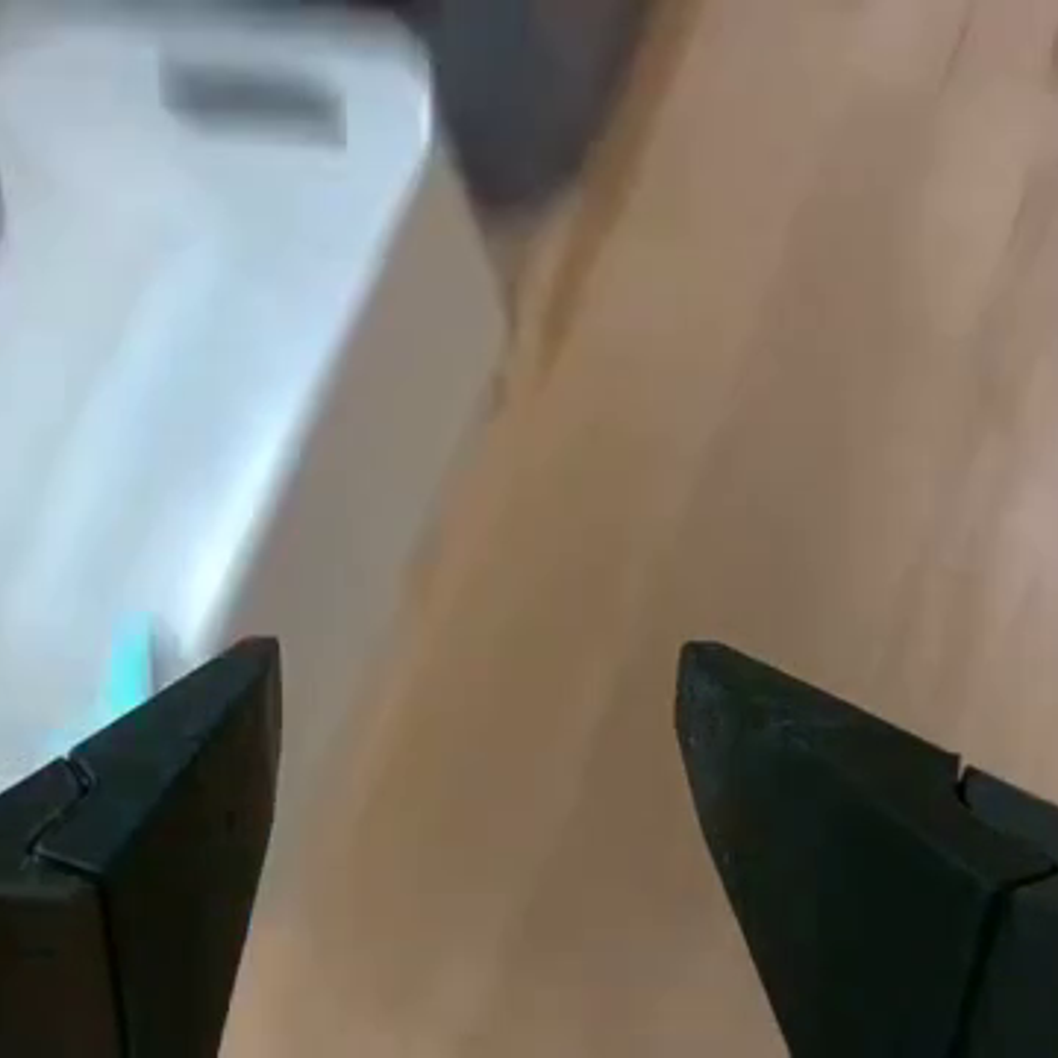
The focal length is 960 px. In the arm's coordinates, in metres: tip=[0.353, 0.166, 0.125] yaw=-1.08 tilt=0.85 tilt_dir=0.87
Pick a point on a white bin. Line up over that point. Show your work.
White bin: at (86, 504)
Going straight down, the gripper lands at: (653, 824)
Gap right in the picture ~ -0.156 m
Gap up in the picture ~ 0.099 m
Picture right, in the arm's axes = (cos(yaw), sin(yaw)) = (cos(-1.08), sin(-1.08)) = (0.471, -0.882)
Picture up, in the arm's axes = (-sin(yaw), cos(yaw)) = (0.882, 0.471)
Move = gap right * picture right + gap up * picture up = -0.156 * (0.471, -0.882) + 0.099 * (0.882, 0.471) = (0.014, 0.184) m
New position = tip + move = (0.353, 0.166) + (0.014, 0.184) = (0.367, 0.350) m
Distance to move = sqrt(0.014**2 + 0.184**2) = 0.185 m
Lined up before the move (within 0.02 m)? 0.185 >= 0.02, so no
